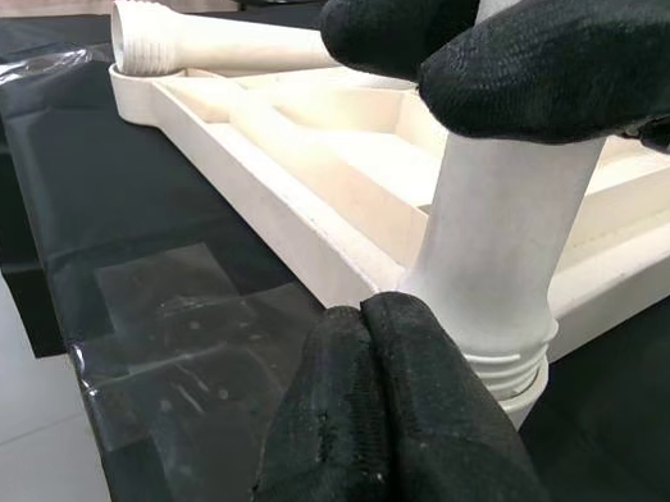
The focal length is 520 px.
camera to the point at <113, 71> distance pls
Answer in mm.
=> 356mm
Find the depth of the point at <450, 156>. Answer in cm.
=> 12.4cm
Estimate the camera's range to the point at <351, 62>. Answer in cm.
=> 14.2cm
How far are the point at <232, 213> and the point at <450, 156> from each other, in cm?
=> 20.5cm
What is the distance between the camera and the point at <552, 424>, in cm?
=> 20.6cm
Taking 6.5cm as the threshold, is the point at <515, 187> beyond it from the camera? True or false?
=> true
